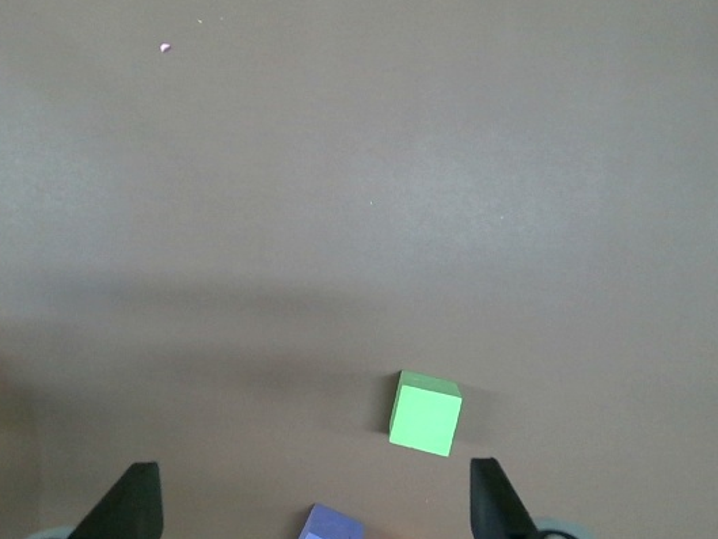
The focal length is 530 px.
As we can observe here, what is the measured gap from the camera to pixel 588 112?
0.542 metres

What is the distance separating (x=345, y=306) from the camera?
559 millimetres

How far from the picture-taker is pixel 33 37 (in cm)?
54.7

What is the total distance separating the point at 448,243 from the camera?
55.3 centimetres

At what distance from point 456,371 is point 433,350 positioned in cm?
3.3

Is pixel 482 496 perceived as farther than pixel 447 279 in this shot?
No

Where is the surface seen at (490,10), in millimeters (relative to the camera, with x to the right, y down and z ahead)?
(134, -264, 537)

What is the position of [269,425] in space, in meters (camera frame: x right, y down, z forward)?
(-0.098, 0.170, 0.568)

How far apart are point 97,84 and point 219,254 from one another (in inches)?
8.68

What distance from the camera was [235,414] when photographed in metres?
0.568

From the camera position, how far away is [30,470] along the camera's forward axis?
0.579 meters

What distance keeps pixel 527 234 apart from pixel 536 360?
5.29 inches

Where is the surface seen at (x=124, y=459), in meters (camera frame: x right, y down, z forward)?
(-0.261, 0.212, 0.575)

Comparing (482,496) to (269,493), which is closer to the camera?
(482,496)

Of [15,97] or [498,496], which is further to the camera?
[15,97]

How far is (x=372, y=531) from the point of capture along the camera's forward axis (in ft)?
1.881

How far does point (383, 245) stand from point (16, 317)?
0.409 m

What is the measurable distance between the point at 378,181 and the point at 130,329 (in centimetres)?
31.1

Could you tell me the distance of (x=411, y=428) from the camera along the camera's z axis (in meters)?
0.509

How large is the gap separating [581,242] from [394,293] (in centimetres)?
20.3

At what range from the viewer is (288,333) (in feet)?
1.844
